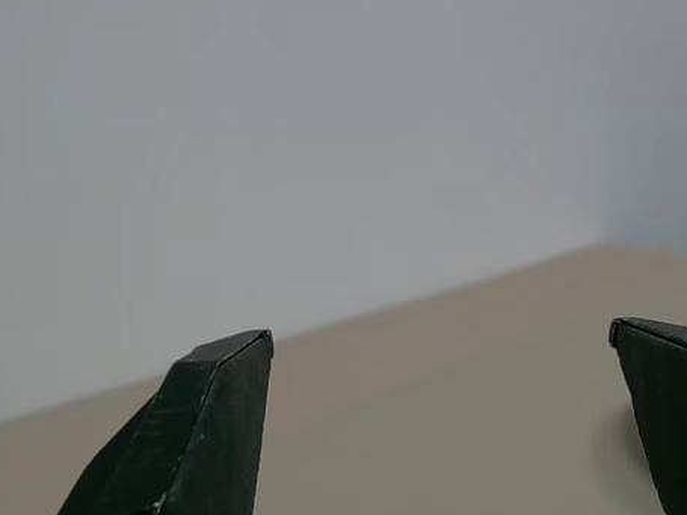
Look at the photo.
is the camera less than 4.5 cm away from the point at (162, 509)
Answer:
no
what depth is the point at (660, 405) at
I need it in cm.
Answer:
8.5 cm
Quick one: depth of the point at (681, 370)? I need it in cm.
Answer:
7.8 cm
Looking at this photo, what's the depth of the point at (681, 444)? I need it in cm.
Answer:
7.9 cm
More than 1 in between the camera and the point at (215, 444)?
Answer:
yes
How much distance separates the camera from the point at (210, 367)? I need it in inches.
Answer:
3.1 in
